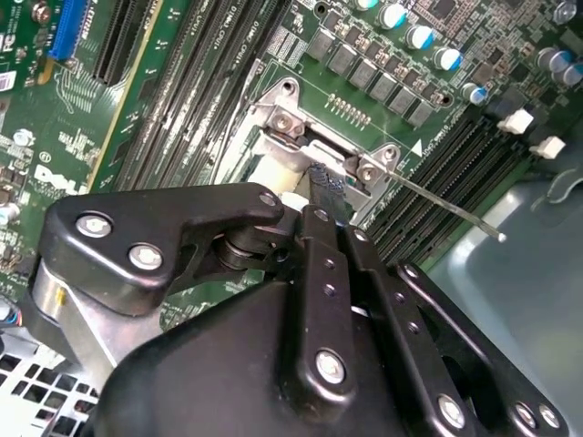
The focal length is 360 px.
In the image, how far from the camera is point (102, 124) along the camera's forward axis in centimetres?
16.3

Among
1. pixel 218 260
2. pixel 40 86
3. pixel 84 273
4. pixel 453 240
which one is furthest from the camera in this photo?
pixel 453 240

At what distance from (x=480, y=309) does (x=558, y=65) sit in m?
0.11

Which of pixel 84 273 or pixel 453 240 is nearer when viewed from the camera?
pixel 84 273

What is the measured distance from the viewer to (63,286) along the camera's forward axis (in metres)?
0.07

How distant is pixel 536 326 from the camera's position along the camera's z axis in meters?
0.14

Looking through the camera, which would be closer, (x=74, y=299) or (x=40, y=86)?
(x=74, y=299)

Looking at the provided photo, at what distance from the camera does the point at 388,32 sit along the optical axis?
0.14 meters

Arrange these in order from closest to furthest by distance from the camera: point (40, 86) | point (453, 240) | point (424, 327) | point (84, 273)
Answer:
point (84, 273)
point (424, 327)
point (40, 86)
point (453, 240)

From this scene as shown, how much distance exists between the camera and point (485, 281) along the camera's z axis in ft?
0.57

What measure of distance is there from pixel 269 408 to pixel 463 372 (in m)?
0.07

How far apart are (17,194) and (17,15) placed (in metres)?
0.10

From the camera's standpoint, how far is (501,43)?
0.15 m

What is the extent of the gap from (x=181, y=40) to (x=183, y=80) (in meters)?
0.01

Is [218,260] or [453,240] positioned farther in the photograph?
[453,240]

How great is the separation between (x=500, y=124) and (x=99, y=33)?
0.17 meters

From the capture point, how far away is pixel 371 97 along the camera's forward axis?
156 millimetres

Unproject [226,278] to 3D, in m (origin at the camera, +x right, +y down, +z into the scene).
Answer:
(-0.019, 0.019, 0.111)

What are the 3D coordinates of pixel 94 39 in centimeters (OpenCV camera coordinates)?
(-8.0, -7.2, 14.5)

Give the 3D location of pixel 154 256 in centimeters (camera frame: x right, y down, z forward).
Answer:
(-2.7, 0.8, 7.1)

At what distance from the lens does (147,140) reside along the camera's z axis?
0.16 meters

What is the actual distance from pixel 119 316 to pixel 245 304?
24 millimetres

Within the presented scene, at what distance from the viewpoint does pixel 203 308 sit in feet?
0.71
